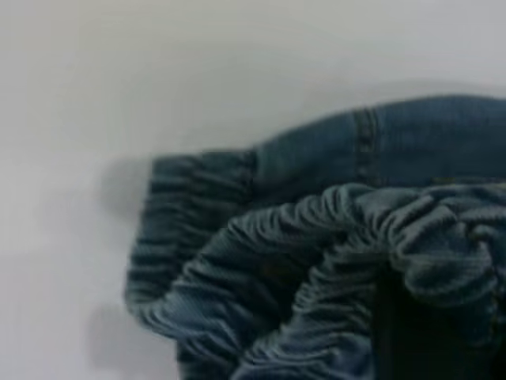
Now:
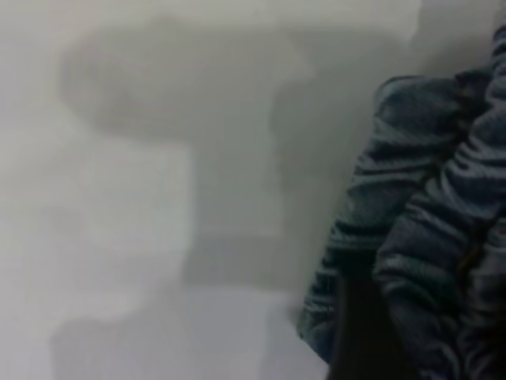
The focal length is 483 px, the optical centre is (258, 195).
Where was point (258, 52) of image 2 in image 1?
[119, 154]
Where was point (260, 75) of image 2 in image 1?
[120, 167]
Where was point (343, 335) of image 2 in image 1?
on the gripper
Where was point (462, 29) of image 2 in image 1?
[244, 137]
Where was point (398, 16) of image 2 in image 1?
[204, 131]
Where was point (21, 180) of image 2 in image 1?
out of view
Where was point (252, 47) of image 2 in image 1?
[116, 151]
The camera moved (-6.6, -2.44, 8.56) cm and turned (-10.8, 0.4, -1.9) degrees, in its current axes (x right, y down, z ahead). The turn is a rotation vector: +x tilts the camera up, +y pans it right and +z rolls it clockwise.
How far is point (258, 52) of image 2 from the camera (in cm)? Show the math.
Match in image 1: (119, 154)
Lens distortion: small
Corrected for the turn = (119, 154) rotated by (10.8, -0.4, 1.9) degrees = (113, 55)
Shift in x = 113 − 258 = -145 px
Pixels from centre = 113 − 258 = -145 px
Depth = (focal length × move right − pixels from centre × move ahead) ÷ shift = (483 × (-6.6) − (-145) × 8.56) ÷ (-145) = (-3187.8 − (-1241.2)) ÷ (-145) = -1946.6 ÷ (-145) = 13.4 cm
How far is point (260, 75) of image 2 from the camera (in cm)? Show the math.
Match in image 1: (120, 167)
Lens distortion: small
Corrected for the turn = (120, 167) rotated by (10.8, -0.4, 1.9) degrees = (115, 69)
Shift in x = 115 − 260 = -145 px
Pixels from centre = 115 − 258 = -143 px
Depth = (focal length × move right − pixels from centre × move ahead) ÷ shift = (483 × (-6.6) − (-143) × 8.56) ÷ (-145) = (-3187.8 − (-1224.08)) ÷ (-145) = -1963.72 ÷ (-145) = 13.5 cm
